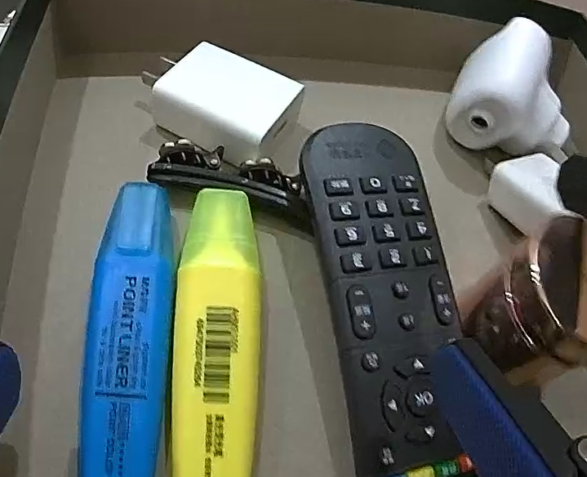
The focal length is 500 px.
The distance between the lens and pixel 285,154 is 0.206 meters.
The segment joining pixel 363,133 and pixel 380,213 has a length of 0.034 meters.
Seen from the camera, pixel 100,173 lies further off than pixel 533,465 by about 0.111 meters.
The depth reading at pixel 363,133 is 0.181 meters.
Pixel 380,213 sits 0.166 meters from the camera.
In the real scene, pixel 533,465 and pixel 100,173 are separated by 0.174 meters, point to point.
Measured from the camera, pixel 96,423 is 0.129 meters away.
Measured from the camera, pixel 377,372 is 0.146 meters away.
